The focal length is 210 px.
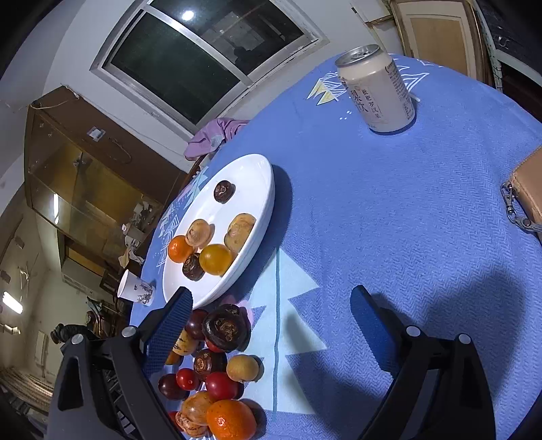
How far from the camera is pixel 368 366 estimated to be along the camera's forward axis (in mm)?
103

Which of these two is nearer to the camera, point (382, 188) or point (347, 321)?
point (347, 321)

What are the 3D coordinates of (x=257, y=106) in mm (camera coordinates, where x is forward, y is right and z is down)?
(1173, -93, -799)

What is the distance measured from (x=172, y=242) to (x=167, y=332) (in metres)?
0.27

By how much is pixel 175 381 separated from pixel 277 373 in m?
0.15

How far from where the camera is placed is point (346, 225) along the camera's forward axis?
174 mm

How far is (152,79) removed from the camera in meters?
1.01

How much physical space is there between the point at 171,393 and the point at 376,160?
0.35 meters

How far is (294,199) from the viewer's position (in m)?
0.24

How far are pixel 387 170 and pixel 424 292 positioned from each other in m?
0.12

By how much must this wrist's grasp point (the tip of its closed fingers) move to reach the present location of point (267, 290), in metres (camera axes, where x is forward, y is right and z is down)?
(0.070, -0.006, 0.023)

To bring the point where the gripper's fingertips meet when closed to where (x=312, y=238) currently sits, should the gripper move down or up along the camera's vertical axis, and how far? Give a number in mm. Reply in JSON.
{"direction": "up", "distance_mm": 29}

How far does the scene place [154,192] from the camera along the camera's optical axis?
1.18m

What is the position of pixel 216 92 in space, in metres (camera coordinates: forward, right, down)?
(1.188, -0.392, -0.964)

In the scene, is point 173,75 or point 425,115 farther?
point 173,75

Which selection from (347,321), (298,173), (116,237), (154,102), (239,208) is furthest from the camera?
(116,237)

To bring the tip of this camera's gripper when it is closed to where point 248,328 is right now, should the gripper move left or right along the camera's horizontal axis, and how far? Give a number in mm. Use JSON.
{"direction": "left", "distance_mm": 25}

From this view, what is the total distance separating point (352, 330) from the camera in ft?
0.41

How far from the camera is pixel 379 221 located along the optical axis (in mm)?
153

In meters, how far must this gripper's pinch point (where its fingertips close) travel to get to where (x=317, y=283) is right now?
0.05

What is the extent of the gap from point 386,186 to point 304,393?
0.18 meters

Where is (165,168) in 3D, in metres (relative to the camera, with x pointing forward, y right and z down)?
(1.333, -0.777, -0.452)

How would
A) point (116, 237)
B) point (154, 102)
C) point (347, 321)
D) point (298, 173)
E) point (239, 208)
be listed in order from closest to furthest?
point (347, 321), point (298, 173), point (239, 208), point (154, 102), point (116, 237)

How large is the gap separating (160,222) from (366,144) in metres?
0.71

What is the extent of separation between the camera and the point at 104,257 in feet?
5.17

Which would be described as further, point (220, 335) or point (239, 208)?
point (239, 208)

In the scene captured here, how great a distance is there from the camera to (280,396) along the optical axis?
0.13 meters
